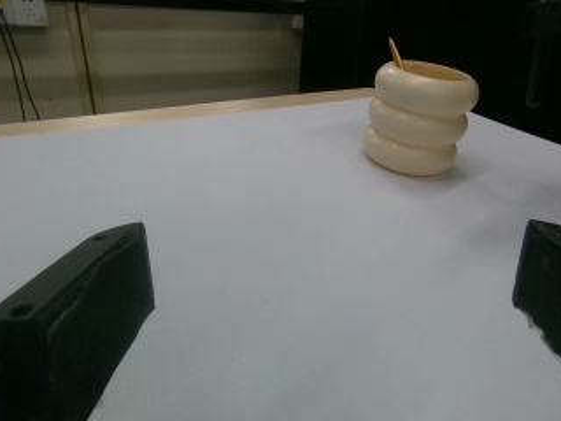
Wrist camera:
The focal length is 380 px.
Q: Tell me whether point (397, 313) is closer to the camera than the holder near (421, 120).
A: Yes.
Q: Where along the depth axis is point (281, 153), counting from the camera? No need to be exact. Reply in plain English.
A: That's 41 cm.
Q: I'd like the distance from the camera to point (165, 74). No need to be exact. Reply in plain English.
A: That's 153 cm.
Q: Checking: how far is point (76, 349) from my camera right now? No need to be exact. Reply in plain English.
A: Depth: 6 cm.
Q: is point (435, 158) further away than 81 cm from cam
A: No.
